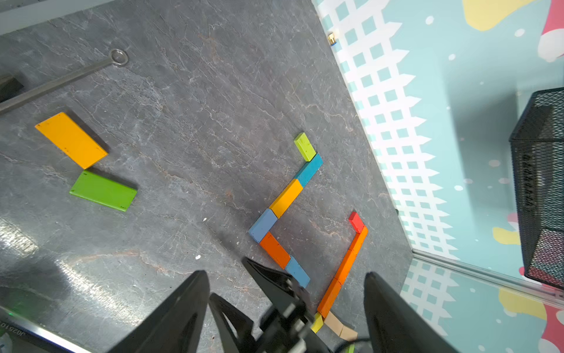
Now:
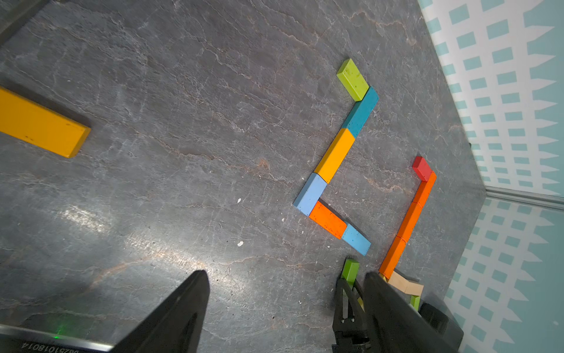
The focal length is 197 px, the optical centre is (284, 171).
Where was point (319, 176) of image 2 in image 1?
[272, 211]
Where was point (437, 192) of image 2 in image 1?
[370, 245]
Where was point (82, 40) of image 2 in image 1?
[123, 89]
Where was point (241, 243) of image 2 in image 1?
[198, 256]
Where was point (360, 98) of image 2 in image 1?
[309, 159]
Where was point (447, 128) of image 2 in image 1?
[377, 194]
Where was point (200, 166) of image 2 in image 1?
[180, 186]
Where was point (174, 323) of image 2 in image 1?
on the gripper
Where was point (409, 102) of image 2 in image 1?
[347, 169]
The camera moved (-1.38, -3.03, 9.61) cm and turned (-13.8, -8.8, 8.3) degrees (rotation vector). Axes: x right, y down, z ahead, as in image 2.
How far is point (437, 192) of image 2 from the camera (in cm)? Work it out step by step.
Same point in image 1: (370, 245)
Lens distortion: small
Corrected for the turn = (370, 245) rotated by (13.8, 8.8, -8.3) degrees = (410, 183)
Shift in x = 410 - 437 = -27 px
Pixels from centre = 410 - 284 = 126 px
Depth = (focal length * move right - pixels from centre * move ahead) / shift = (197 * (-1.38) - 126 * 9.61) / (-27) = (-271.86 - 1210.86) / (-27) = -1482.72 / (-27) = 54.9 cm
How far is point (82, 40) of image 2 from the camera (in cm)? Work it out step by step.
Same point in image 1: (123, 89)
Lens distortion: small, but non-square pixels can throw off triangulation
Estimated depth ~ 18.1 cm
